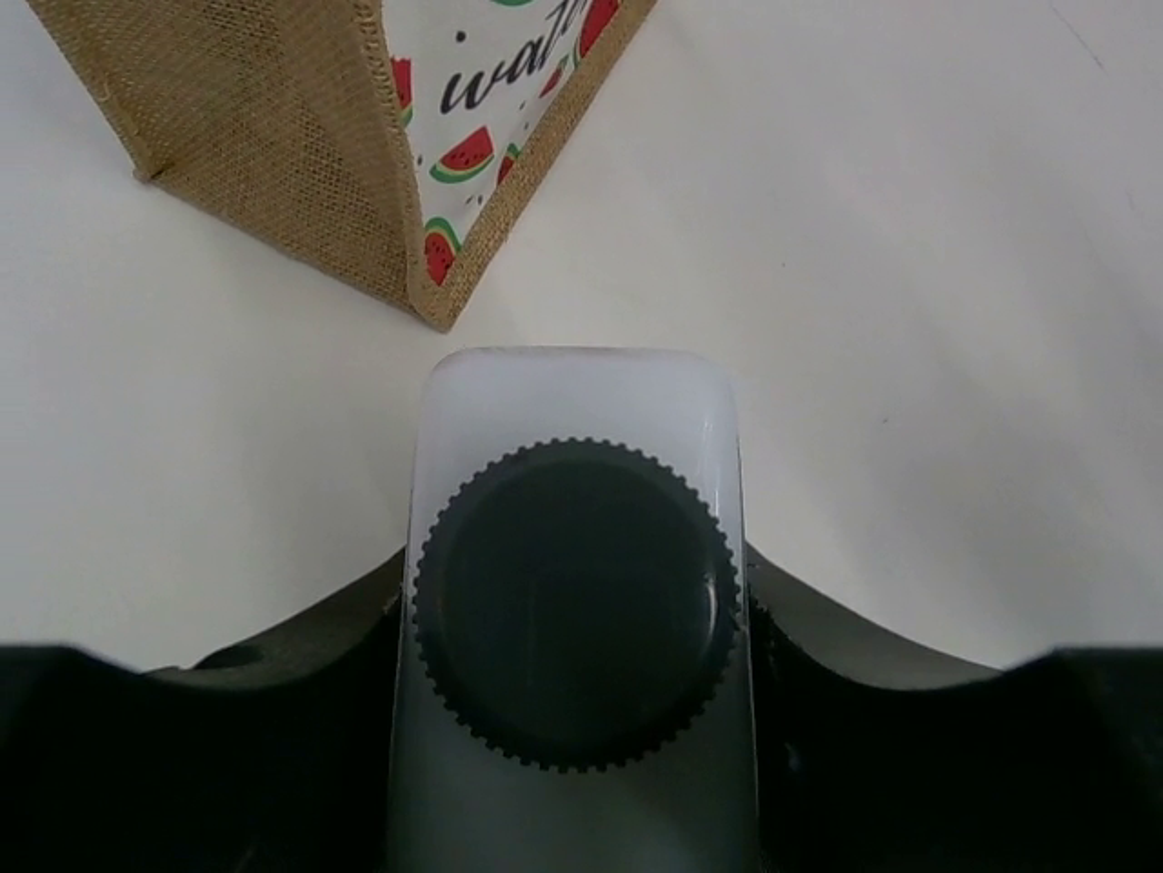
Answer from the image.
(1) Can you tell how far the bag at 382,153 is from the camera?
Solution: Roughly 19 cm
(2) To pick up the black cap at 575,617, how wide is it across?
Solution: Roughly 4 cm
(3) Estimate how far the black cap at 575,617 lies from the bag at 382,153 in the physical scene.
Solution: Roughly 16 cm
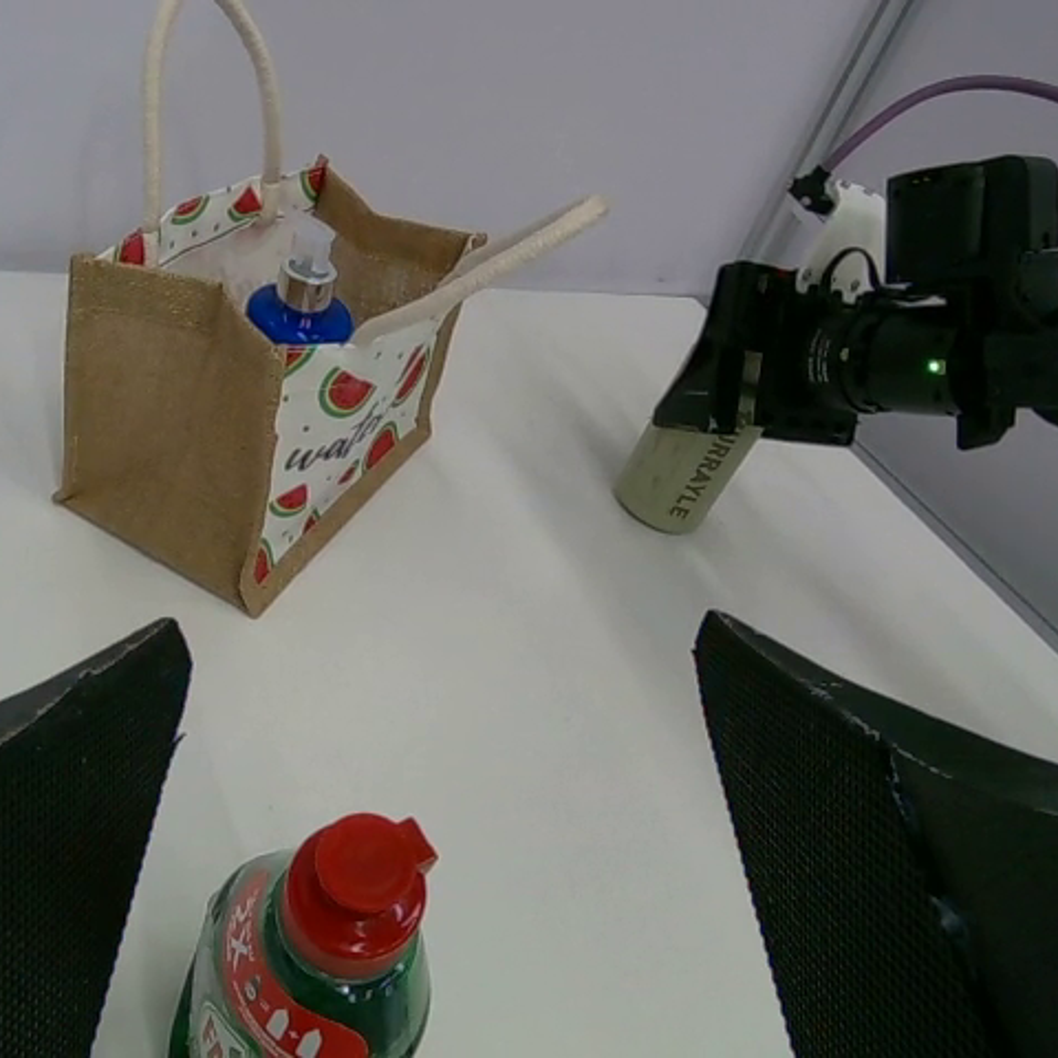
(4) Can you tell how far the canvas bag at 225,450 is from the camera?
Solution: Roughly 42 cm
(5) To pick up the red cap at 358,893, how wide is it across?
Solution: Roughly 3 cm
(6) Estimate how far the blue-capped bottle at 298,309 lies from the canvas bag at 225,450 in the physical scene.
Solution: Roughly 8 cm
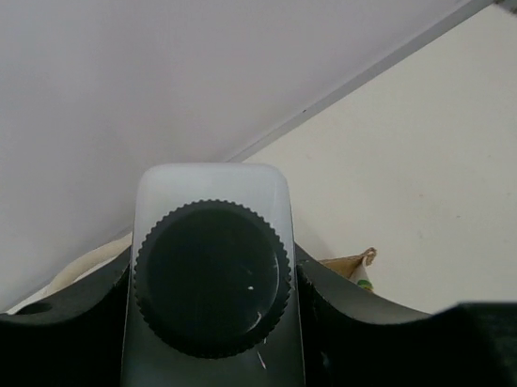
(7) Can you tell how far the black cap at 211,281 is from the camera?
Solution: Roughly 8 cm
